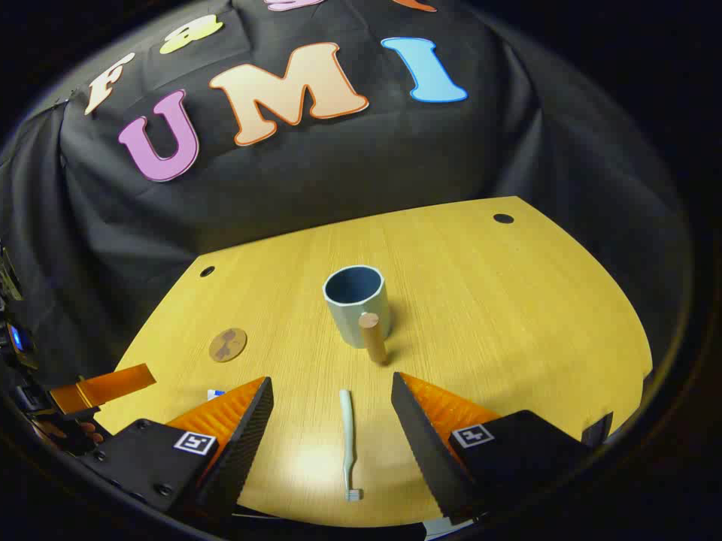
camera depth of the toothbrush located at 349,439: 0.204 metres
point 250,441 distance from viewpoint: 0.074 metres
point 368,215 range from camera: 0.677 metres
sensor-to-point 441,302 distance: 0.362 metres
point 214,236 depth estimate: 0.664 metres
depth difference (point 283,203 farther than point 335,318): 0.327 metres
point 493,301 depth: 0.335 metres
